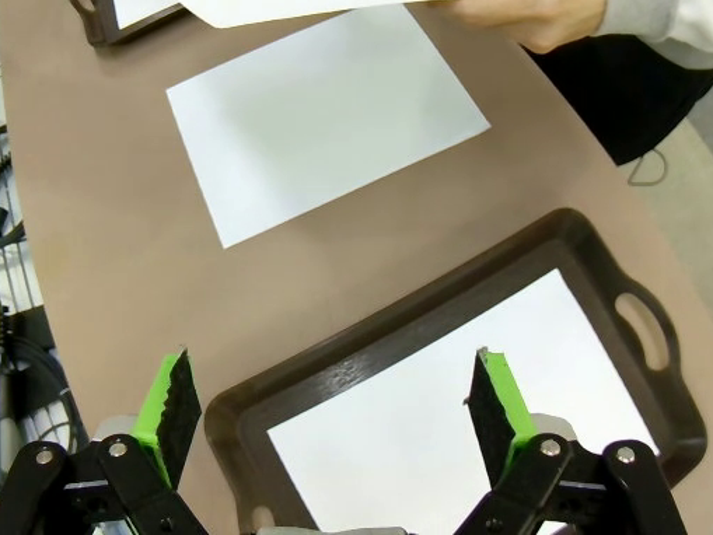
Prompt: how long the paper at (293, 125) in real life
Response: Roughly 11.5 in at its longest.

